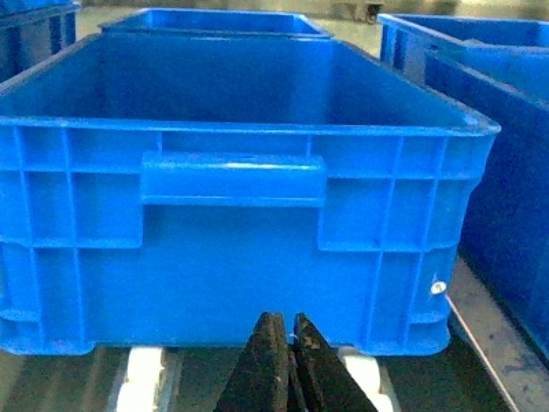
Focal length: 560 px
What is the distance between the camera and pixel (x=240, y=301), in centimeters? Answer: 36 centimeters
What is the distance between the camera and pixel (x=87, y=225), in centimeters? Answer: 32 centimeters
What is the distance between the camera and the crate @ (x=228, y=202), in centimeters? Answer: 31 centimeters
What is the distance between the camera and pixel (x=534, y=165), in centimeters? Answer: 42 centimeters
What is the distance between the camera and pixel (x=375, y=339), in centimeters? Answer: 38 centimeters
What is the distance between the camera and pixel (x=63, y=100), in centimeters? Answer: 50 centimeters
